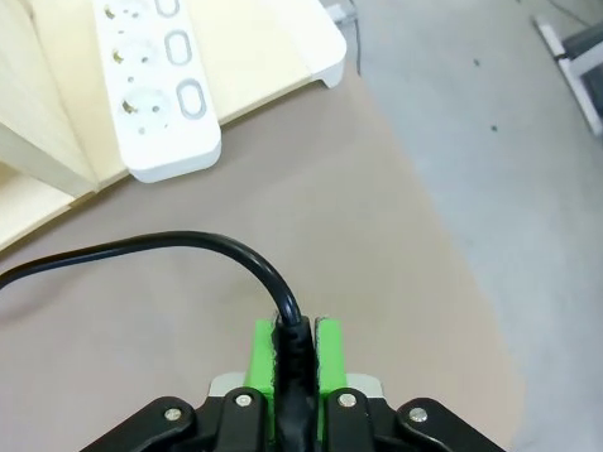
[INFO] greater camera distance (the spot at pixel (x=506, y=47), the spot at pixel (x=261, y=237)): the spot at pixel (x=506, y=47)
[INFO] the spot at pixel (x=470, y=201) camera range: 138.3 cm
[INFO] depth at the spot at pixel (x=72, y=44): 32.5 cm
[INFO] the spot at pixel (x=36, y=202) observed depth: 29.3 cm
[INFO] depth of the spot at pixel (x=505, y=434): 40.5 cm
[INFO] the spot at pixel (x=283, y=29) z-depth: 35.3 cm
[INFO] 3D dist the spot at pixel (x=283, y=29) to the spot at pixel (x=36, y=202): 23.7 cm
